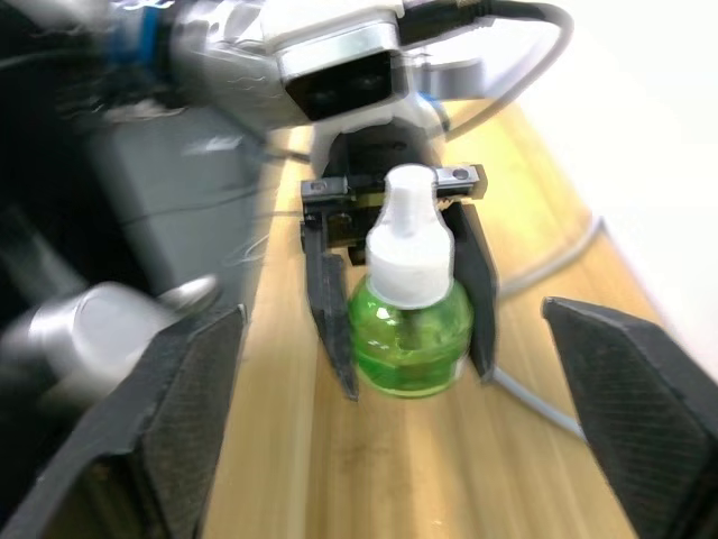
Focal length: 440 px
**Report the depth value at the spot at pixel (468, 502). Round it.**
The depth of the spot at pixel (468, 502) is 23 centimetres.

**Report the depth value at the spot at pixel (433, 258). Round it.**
The depth of the spot at pixel (433, 258) is 13 centimetres.

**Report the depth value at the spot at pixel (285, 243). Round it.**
The depth of the spot at pixel (285, 243) is 39 centimetres.

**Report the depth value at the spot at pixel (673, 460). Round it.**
The depth of the spot at pixel (673, 460) is 6 centimetres.

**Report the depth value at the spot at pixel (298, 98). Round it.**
The depth of the spot at pixel (298, 98) is 15 centimetres.

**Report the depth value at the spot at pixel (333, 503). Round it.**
The depth of the spot at pixel (333, 503) is 23 centimetres.

